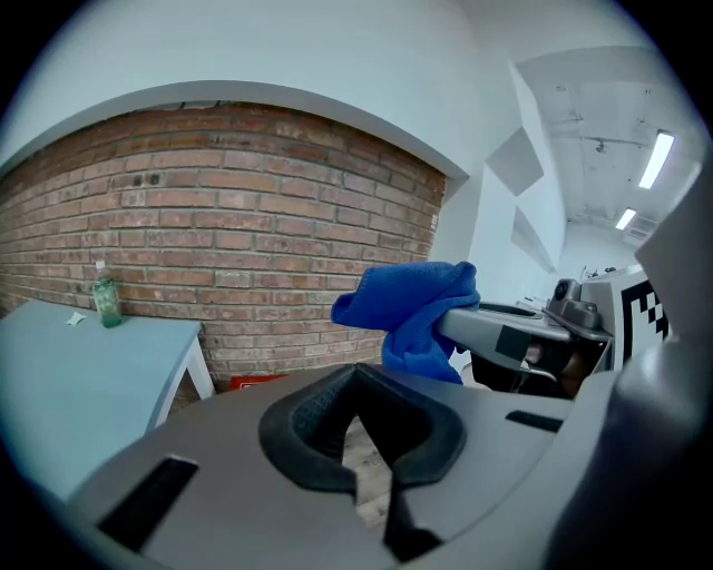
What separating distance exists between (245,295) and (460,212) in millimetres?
882

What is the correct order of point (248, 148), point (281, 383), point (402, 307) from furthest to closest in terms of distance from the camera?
point (248, 148) > point (402, 307) > point (281, 383)

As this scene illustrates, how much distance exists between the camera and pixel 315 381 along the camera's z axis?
8.0cm

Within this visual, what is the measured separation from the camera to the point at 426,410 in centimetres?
5.5

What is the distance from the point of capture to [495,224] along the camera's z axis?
0.613 meters

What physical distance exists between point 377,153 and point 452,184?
38.7 cm

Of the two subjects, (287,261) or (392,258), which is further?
(392,258)

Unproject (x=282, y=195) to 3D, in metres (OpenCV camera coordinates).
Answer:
(-0.221, -0.263, 0.448)

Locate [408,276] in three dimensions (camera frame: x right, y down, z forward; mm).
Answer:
(35, -4, 110)

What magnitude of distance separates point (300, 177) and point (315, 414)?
56.4 cm

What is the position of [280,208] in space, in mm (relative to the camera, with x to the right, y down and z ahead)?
(-229, -224, 458)

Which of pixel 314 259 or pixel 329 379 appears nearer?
pixel 329 379

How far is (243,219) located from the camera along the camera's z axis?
1.390 feet

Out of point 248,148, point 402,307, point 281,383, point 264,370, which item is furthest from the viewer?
point 264,370

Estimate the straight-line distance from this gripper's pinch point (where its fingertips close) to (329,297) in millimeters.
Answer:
522

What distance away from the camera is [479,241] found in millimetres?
593

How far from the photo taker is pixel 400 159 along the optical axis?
1.828ft

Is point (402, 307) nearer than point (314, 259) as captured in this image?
Yes

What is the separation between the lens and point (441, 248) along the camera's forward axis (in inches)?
28.02

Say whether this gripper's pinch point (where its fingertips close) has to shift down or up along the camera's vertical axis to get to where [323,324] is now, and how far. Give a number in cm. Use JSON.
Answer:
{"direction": "down", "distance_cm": 11.1}

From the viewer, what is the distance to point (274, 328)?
1.858ft

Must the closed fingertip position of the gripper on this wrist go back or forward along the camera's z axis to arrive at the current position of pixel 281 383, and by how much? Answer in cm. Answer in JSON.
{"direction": "back", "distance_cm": 3.4}

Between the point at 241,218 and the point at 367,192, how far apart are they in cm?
41.9

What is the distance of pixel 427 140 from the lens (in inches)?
16.72

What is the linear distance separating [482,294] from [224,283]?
1.064 meters

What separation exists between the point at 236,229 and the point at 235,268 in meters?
0.119

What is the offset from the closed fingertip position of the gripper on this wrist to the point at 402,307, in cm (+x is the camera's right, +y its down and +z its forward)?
(2.5, -3.6, 0.5)
